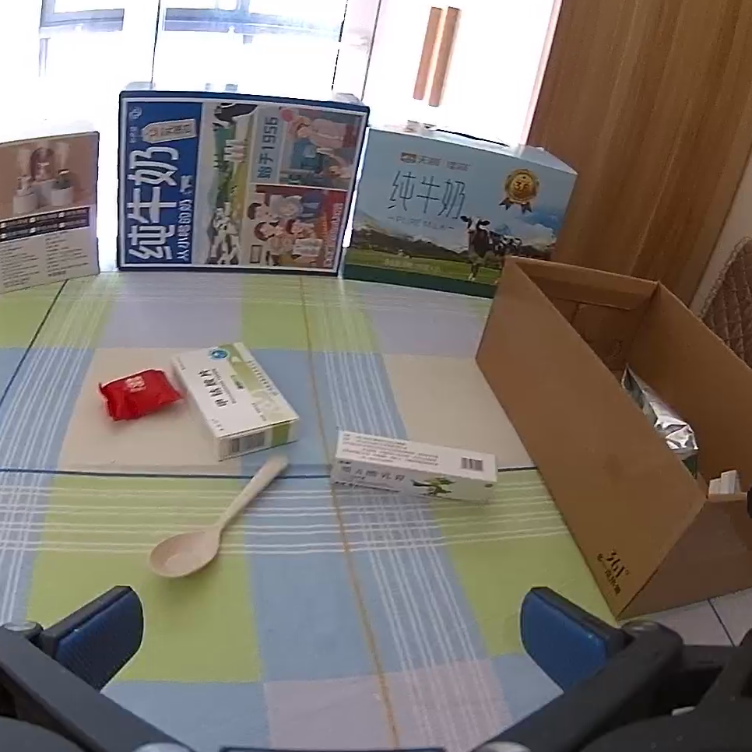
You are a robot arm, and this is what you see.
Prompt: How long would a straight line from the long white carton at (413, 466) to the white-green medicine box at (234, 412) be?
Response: Approx. 147 mm

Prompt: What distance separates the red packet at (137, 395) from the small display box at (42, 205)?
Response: Approx. 288 mm

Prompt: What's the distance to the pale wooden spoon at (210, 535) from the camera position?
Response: Approx. 388 mm

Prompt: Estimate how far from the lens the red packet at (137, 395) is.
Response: Approx. 459 mm

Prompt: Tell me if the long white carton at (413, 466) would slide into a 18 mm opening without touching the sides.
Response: No

